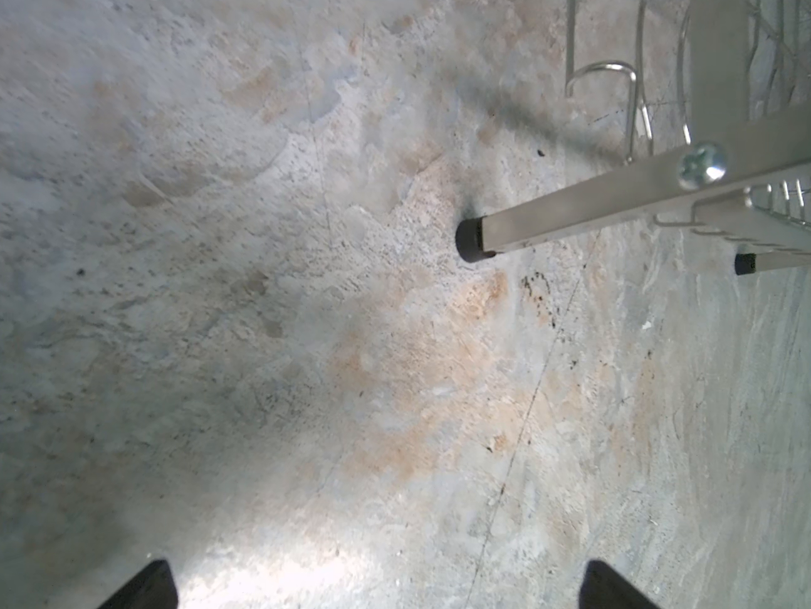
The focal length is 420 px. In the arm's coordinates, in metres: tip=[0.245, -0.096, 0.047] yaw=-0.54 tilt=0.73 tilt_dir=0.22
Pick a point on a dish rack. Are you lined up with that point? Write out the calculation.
Dish rack: pixel (596, 203)
Going straight down, the gripper lands at: (297, 516)
Gap right in the image: about 0.067 m
Gap up in the image: about 0.087 m
Image right, in the arm's axes = (cos(yaw), sin(yaw)) = (cos(-0.54), sin(-0.54)) = (0.858, -0.514)
Image up, in the arm's axes = (-sin(yaw), cos(yaw)) = (0.514, 0.858)
Move = gap right * image right + gap up * image up = 0.067 * (0.858, -0.514) + 0.087 * (0.514, 0.858) = (0.102, 0.040) m
New position = tip + move = (0.245, -0.096) + (0.102, 0.040) = (0.347, -0.056) m
Distance to move = sqrt(0.102^2 + 0.040^2) = 0.110 m
Lined up (within 0.02 m)? 0.110 >= 0.02, so no
